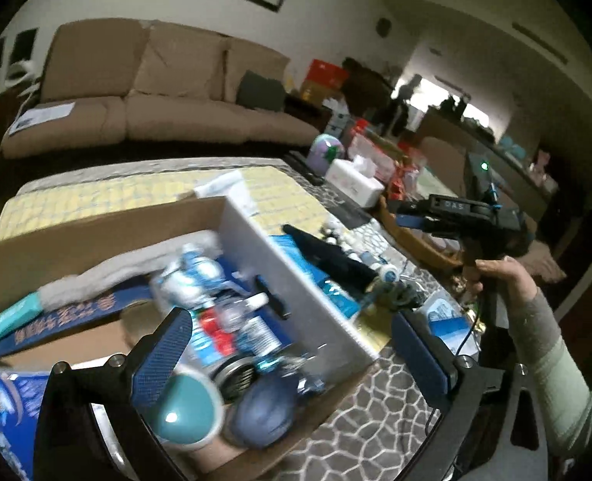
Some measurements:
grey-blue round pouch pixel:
262,414
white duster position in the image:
112,278
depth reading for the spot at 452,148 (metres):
1.480
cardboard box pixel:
100,232
